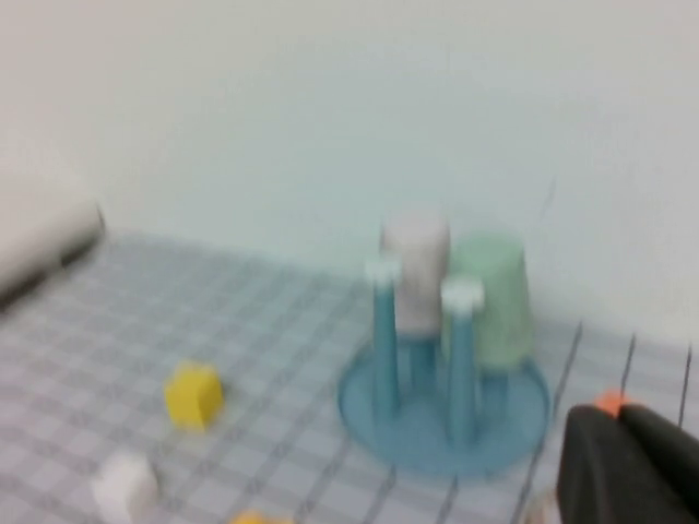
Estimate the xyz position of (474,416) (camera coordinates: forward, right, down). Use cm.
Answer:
(46.3, 9.3, 10.3)

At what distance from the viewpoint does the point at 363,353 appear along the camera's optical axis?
0.567 m

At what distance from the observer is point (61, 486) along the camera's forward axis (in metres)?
0.486

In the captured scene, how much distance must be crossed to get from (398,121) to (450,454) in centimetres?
28.1

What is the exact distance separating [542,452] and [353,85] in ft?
1.103

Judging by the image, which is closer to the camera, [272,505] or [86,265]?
[272,505]

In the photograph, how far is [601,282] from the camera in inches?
21.58

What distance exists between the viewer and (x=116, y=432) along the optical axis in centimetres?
52.7

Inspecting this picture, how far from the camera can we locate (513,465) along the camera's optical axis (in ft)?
1.493

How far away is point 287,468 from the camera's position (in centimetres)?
47.5

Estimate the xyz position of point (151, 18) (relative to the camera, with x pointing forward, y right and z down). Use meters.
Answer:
(0.655, -0.187, -0.248)

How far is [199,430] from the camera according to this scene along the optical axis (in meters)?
0.517

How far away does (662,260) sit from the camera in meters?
0.518

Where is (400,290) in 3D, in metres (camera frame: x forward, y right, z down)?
(0.477, 0.043, 0.016)

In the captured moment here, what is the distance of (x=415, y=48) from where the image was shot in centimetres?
53.2

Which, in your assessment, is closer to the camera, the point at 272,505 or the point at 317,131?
the point at 272,505

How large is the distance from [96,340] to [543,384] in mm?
409

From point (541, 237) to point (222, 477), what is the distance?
0.318 m

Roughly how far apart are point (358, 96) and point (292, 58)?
0.073 metres

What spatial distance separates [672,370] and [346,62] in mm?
364

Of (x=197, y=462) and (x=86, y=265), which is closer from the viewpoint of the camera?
(x=197, y=462)
